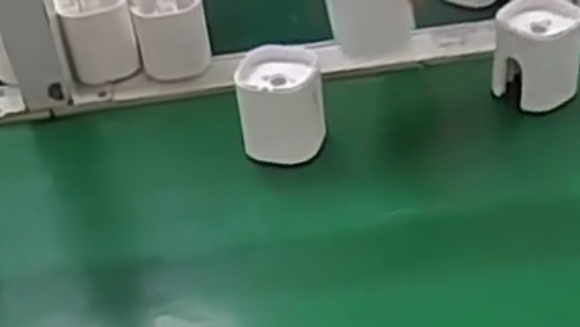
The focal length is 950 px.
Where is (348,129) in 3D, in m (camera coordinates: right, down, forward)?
(0.044, -0.025, 0.703)

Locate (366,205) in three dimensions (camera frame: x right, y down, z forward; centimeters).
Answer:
(5.8, 3.2, 71.6)

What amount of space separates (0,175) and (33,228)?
0.062 meters

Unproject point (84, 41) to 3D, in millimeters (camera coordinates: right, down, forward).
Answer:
(-162, -96, 752)

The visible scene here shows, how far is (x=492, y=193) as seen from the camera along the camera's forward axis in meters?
0.748

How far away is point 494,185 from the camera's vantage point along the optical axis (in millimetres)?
747

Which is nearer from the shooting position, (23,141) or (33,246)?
(33,246)

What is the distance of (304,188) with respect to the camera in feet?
2.303

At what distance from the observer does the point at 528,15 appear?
2.281 ft

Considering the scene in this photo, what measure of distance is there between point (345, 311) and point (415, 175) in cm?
11.7

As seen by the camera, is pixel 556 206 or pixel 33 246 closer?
pixel 33 246

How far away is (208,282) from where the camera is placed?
0.685 meters

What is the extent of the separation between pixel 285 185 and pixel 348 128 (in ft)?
0.208

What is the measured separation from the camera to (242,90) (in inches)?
25.77

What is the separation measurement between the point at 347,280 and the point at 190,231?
126 mm

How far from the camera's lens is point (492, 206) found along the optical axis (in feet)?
2.453

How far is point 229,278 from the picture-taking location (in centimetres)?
69.0

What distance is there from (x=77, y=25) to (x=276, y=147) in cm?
19.7

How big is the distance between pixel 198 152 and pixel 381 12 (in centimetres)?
17.6

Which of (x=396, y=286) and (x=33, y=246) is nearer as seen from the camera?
(x=33, y=246)

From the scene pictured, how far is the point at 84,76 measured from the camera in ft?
2.501
